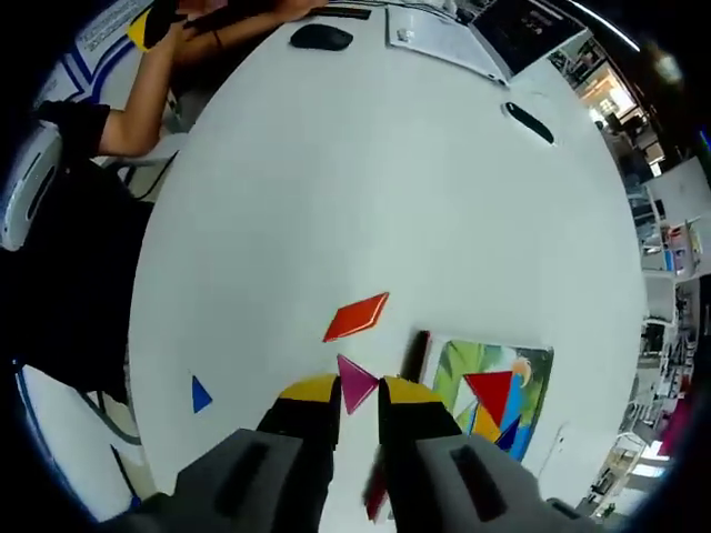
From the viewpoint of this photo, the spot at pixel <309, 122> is 8 inches away.
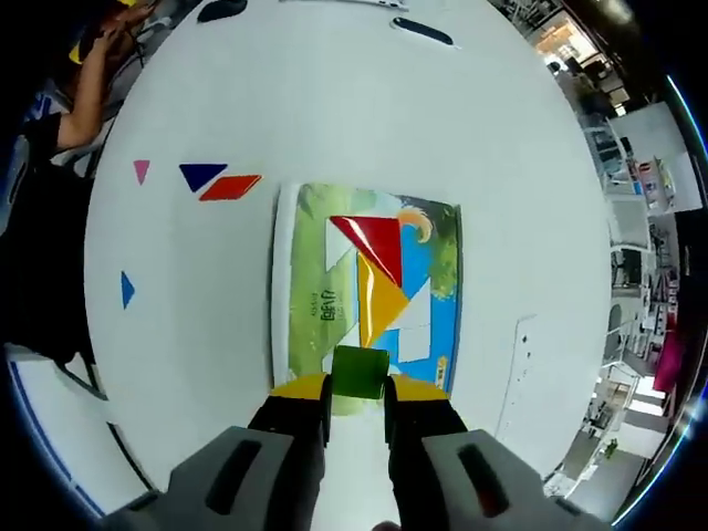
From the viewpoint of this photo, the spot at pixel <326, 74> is 8 inches away.
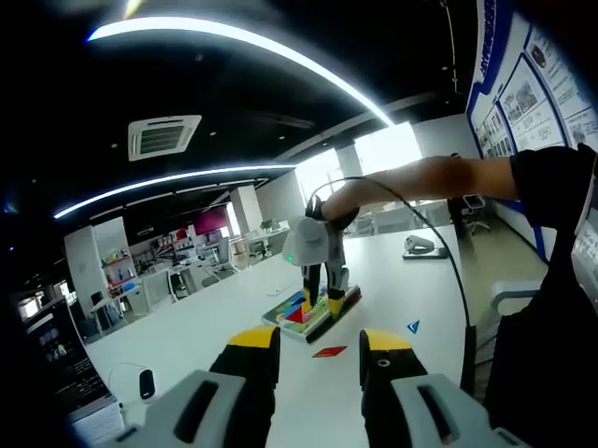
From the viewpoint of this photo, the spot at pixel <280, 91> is 81 inches away.
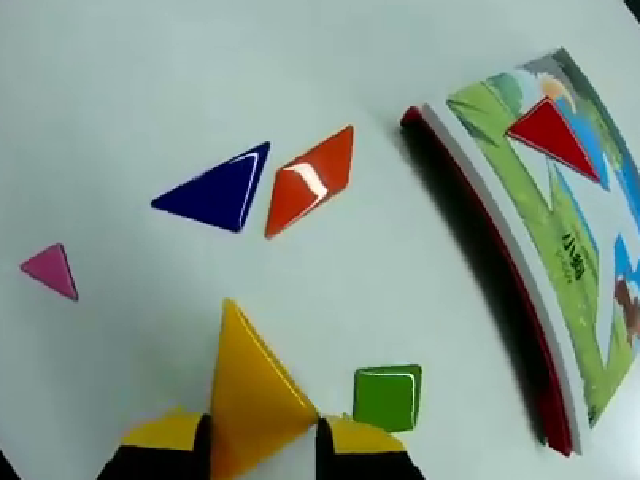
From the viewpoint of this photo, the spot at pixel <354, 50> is 6 inches away.
